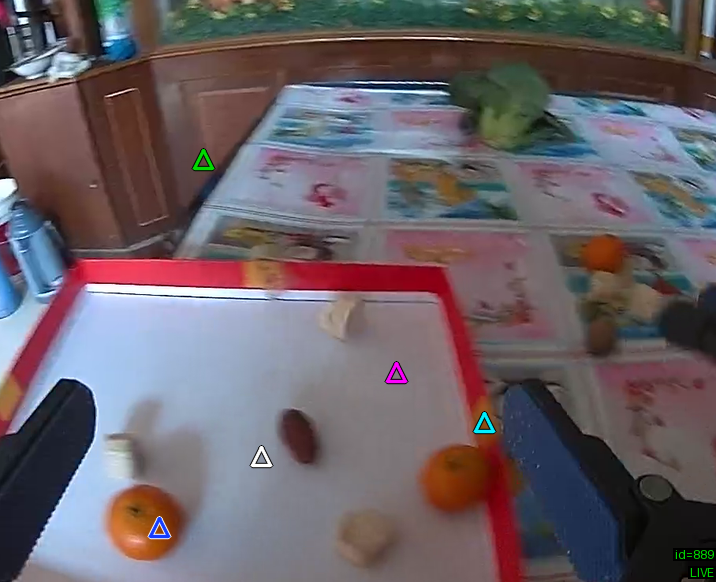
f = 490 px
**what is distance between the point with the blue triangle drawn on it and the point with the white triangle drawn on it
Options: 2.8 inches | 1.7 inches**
2.8 inches

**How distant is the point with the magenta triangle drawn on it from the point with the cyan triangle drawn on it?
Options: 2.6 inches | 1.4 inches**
2.6 inches

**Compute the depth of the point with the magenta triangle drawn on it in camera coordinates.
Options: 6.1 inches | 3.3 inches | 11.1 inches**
11.1 inches

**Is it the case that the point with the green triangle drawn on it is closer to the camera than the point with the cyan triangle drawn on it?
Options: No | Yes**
No

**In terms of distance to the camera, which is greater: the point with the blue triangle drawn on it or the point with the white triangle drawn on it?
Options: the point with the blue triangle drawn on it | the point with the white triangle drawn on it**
the point with the white triangle drawn on it

